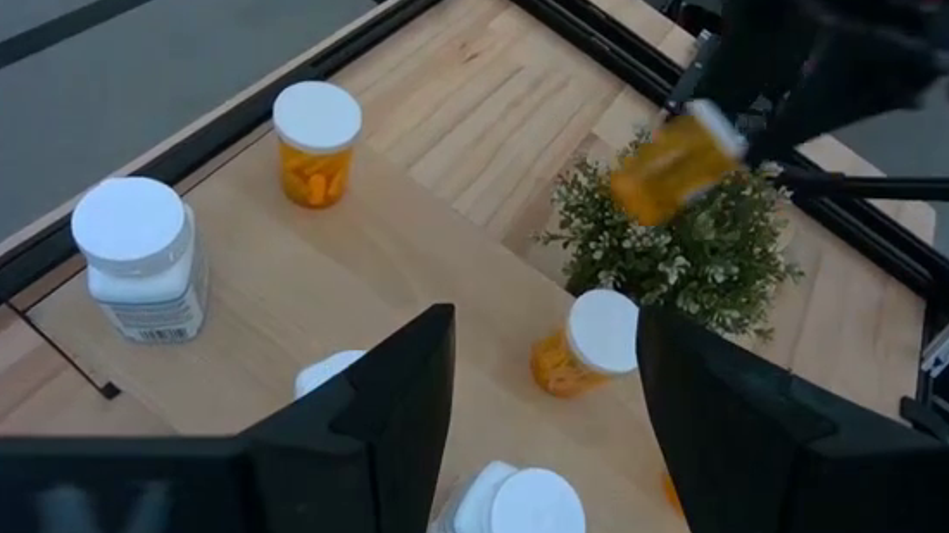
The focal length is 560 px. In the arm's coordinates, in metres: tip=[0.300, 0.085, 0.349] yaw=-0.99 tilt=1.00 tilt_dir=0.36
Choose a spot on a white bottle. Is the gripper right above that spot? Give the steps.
White bottle: at (133, 233)
Spot straight below the gripper: (390, 510)
Error right in the image ≈ -0.124 m
Error up in the image ≈ 0.080 m
Image right, in the arm's axes = (cos(yaw), sin(yaw)) = (cos(-0.99), sin(-0.99)) = (0.549, -0.836)
Image up, in the arm's axes = (-sin(yaw), cos(yaw)) = (0.836, 0.549)
Move = error right × image right + error up × image up = -0.124 × (0.549, -0.836) + 0.080 × (0.836, 0.549) = (-0.001, 0.148) m
Goal = tip + move = (0.300, 0.085) + (-0.001, 0.148) = (0.299, 0.233) m
Distance to move = √((-0.001)² + 0.148²) = 0.148 m
Lined up (within 0.02 m)? 0.148 ≥ 0.02, so no
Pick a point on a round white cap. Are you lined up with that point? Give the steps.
Round white cap: at (601, 326)
Spot straight below the gripper: (390, 510)
Error right in the image ≈ 0.089 m
Error up in the image ≈ 0.081 m
Image right, in the arm's axes = (cos(yaw), sin(yaw)) = (cos(-0.99), sin(-0.99)) = (0.549, -0.836)
Image up, in the arm's axes = (-sin(yaw), cos(yaw)) = (0.836, 0.549)
Move = error right × image right + error up × image up = 0.089 × (0.549, -0.836) + 0.081 × (0.836, 0.549) = (0.117, -0.030) m
Goal = tip + move = (0.300, 0.085) + (0.117, -0.030) = (0.417, 0.055) m
Distance to move = √(0.117² + (-0.030)²) = 0.121 m
Lined up (within 0.02 m)? 0.121 ≥ 0.02, so no
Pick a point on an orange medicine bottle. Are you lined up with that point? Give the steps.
Orange medicine bottle: at (694, 152)
Spot straight below the gripper: (390, 510)
Error right in the image ≈ 0.122 m
Error up in the image ≈ 0.158 m
Image right, in the arm's axes = (cos(yaw), sin(yaw)) = (cos(-0.99), sin(-0.99)) = (0.549, -0.836)
Image up, in the arm's axes = (-sin(yaw), cos(yaw)) = (0.836, 0.549)
Move = error right × image right + error up × image up = 0.122 × (0.549, -0.836) + 0.158 × (0.836, 0.549) = (0.199, -0.015) m
Goal = tip + move = (0.300, 0.085) + (0.199, -0.015) = (0.499, 0.070) m
Distance to move = √(0.199² + (-0.015)²) = 0.200 m
Lined up (within 0.02 m)? 0.200 ≥ 0.02, so no
